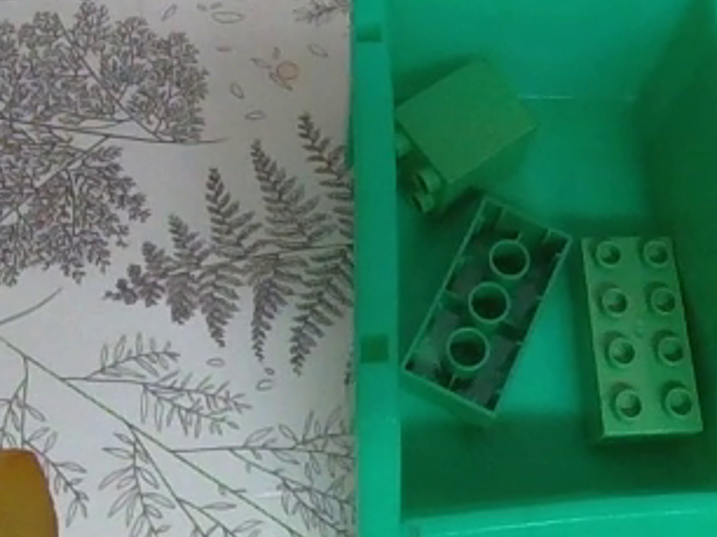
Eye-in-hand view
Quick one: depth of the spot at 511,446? ~290 mm.
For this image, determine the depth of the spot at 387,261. ~229 mm.
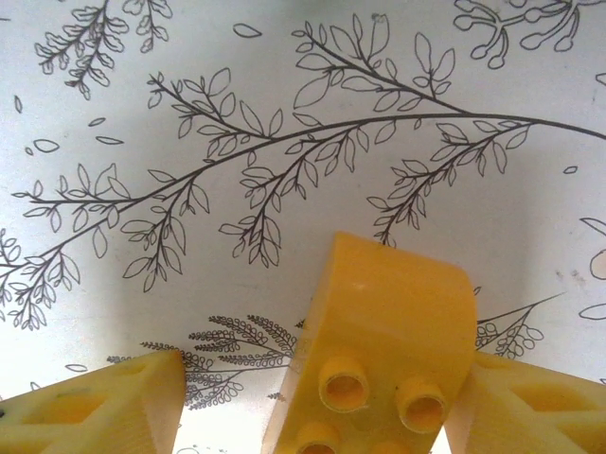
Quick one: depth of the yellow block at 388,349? ~69 mm.
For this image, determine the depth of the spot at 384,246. ~85 mm.
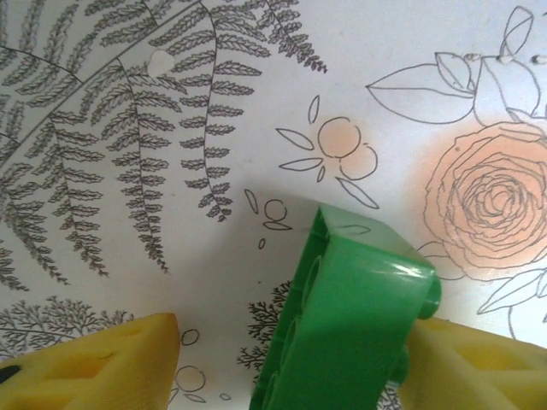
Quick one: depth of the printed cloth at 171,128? ~84 mm.
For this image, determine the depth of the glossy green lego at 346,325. ~59 mm.
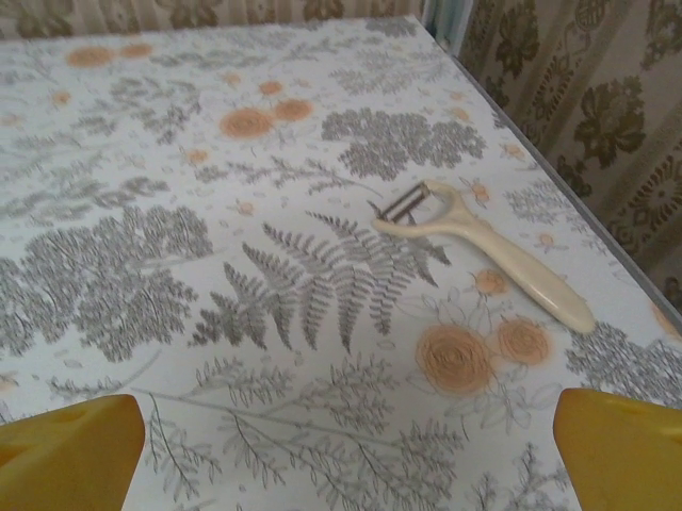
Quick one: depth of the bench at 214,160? ~303 mm.
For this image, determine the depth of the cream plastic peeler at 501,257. ~245 mm.
